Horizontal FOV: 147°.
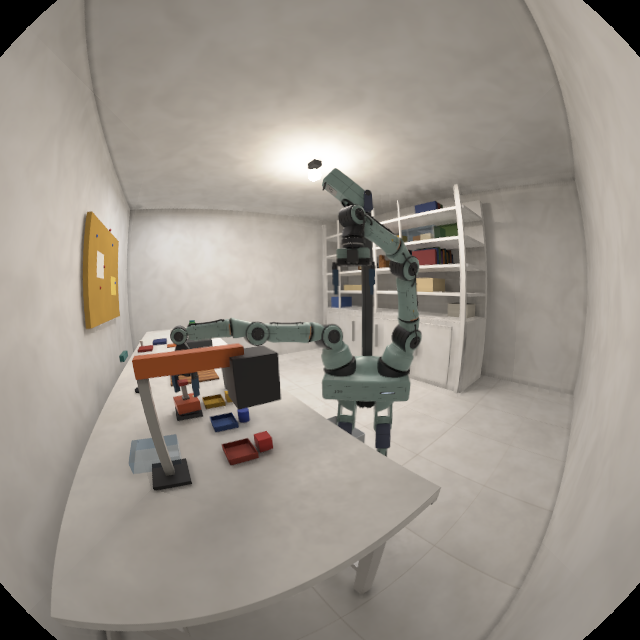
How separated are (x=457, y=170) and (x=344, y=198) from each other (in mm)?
2404

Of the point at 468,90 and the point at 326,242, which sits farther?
the point at 326,242

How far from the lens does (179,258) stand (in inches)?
139.10

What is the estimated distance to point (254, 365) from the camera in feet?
1.899

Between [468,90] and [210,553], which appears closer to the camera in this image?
[210,553]

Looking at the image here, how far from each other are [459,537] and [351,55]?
277.5 cm

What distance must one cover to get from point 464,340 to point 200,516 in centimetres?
291.3

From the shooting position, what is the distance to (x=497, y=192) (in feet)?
8.370

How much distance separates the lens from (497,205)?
8.537ft

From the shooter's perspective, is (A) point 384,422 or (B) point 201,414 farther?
(A) point 384,422

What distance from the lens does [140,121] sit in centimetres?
116.2

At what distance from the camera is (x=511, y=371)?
2695mm

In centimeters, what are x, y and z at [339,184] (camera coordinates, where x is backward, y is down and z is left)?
(-93.1, -56.3, -8.1)

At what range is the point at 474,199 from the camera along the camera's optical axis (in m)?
2.880

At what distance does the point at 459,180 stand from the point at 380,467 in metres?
3.411

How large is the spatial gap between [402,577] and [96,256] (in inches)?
114.46

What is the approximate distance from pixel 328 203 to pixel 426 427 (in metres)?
3.601

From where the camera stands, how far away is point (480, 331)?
280.5 centimetres

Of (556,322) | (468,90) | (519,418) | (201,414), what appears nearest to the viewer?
(201,414)

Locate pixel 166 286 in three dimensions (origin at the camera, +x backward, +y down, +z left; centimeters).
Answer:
(-346.3, -53.8, 246.6)

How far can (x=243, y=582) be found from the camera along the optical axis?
9.52 inches

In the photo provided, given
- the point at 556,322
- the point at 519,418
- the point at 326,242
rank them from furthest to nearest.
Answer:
the point at 326,242 → the point at 556,322 → the point at 519,418

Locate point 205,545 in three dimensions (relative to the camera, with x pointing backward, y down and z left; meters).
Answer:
(-0.311, 0.445, 0.226)
